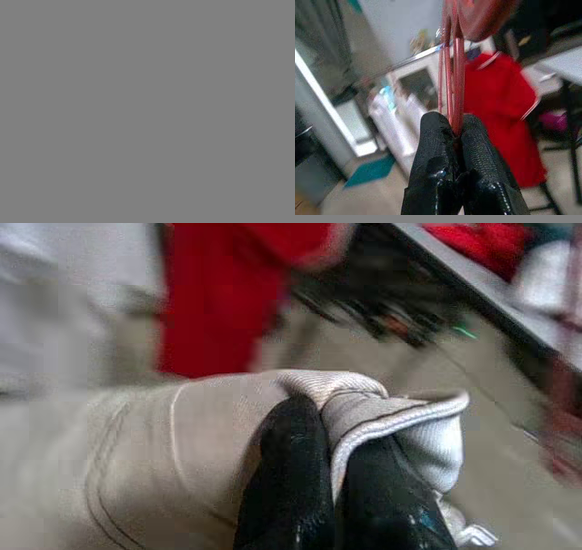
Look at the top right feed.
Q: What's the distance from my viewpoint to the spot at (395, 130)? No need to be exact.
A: 74 centimetres.
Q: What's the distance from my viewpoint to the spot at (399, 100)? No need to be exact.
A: 80 centimetres.
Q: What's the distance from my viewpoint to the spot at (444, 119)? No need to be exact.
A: 8 centimetres.
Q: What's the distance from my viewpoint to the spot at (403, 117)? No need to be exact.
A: 76 centimetres.
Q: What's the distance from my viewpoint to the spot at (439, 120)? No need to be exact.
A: 8 centimetres.
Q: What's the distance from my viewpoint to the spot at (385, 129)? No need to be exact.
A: 86 centimetres.
